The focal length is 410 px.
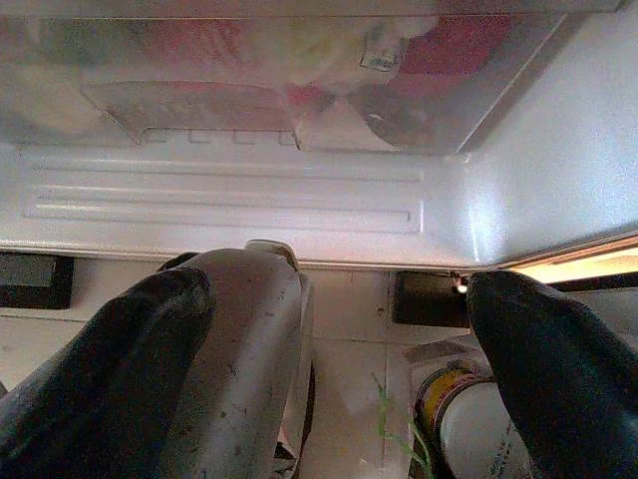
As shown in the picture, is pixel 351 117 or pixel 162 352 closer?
pixel 162 352

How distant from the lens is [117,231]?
1.454 ft

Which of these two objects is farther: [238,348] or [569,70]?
[569,70]

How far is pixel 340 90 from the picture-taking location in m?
0.333

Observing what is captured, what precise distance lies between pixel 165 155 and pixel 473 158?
1.028 ft

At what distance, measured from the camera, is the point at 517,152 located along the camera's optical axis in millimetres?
327

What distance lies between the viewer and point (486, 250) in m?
0.402

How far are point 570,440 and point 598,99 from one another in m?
0.230

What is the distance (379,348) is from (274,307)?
0.422 meters

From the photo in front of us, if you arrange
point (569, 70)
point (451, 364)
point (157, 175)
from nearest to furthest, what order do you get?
1. point (569, 70)
2. point (451, 364)
3. point (157, 175)

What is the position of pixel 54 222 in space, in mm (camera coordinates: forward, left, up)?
(453, 297, 14)

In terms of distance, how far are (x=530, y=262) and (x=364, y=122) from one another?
193 millimetres

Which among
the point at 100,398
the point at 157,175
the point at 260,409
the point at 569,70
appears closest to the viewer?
the point at 100,398

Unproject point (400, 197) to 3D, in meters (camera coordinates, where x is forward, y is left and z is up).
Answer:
(0.424, -0.085, 0.039)

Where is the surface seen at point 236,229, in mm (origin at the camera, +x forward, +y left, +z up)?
(433, 88, 6)

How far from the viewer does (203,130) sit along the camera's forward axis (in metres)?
0.412

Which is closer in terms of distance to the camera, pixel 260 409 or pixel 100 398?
pixel 100 398

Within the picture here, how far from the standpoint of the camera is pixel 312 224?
43.1cm

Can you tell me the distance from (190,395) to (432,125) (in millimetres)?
342

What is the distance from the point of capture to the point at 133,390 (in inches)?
2.53

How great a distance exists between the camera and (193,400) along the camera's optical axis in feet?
0.315

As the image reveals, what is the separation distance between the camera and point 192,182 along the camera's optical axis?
435 mm
